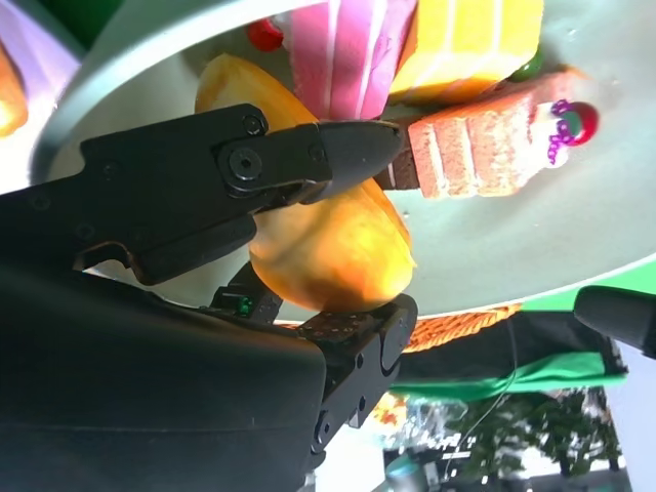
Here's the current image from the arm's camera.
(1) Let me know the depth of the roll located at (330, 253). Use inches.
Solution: around 4.4 in
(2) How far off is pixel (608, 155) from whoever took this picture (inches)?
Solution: around 7.5 in
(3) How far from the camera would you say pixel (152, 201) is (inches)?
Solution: around 2.8 in
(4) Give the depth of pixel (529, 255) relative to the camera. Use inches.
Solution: around 8.5 in
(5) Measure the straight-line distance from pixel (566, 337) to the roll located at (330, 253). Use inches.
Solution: around 41.1 in
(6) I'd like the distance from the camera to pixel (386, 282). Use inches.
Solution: around 4.8 in
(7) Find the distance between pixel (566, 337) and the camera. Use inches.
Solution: around 37.8 in
